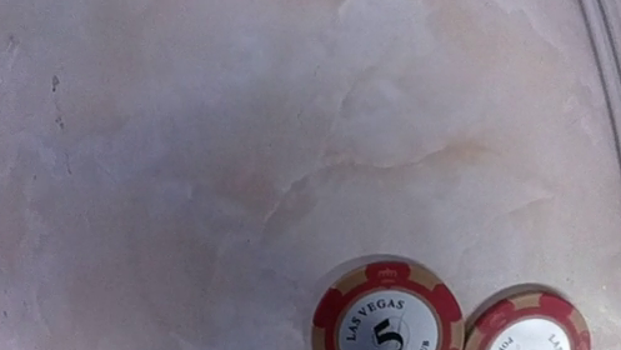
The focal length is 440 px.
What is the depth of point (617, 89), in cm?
10.5
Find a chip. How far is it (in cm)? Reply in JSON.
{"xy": [387, 330], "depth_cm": 11.1}
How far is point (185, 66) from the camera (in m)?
0.109
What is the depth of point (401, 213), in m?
0.111
